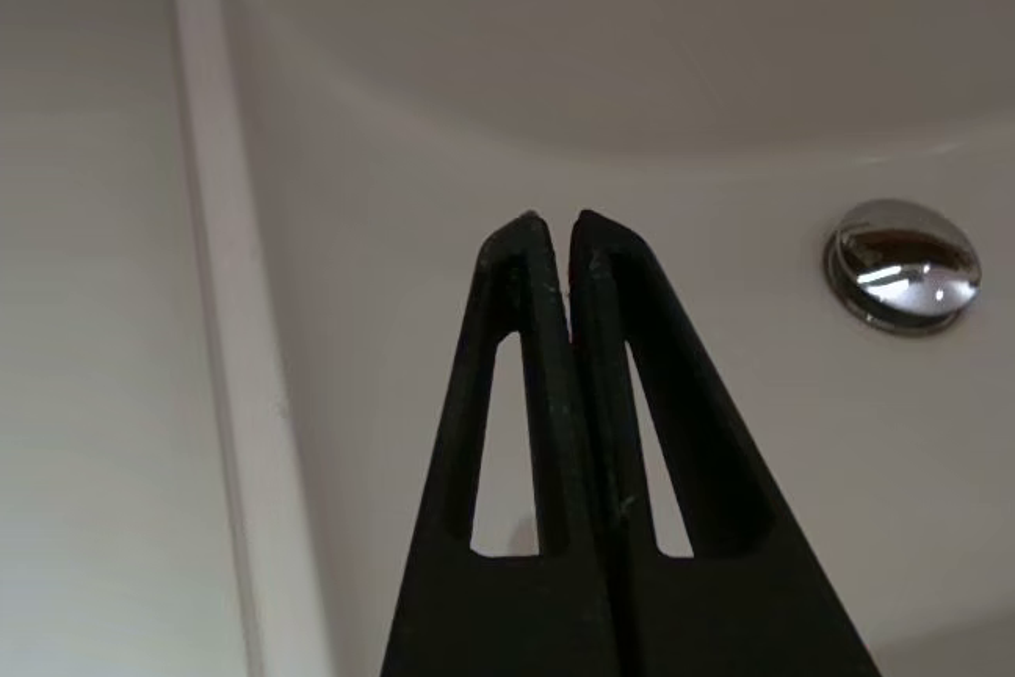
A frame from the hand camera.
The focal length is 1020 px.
1. To drag the drain plug toward the centre of the photo, which way should it be pulled, right or left?
left
2. Want the drain plug closer to the image centre? Push it from which side, right or left?
right
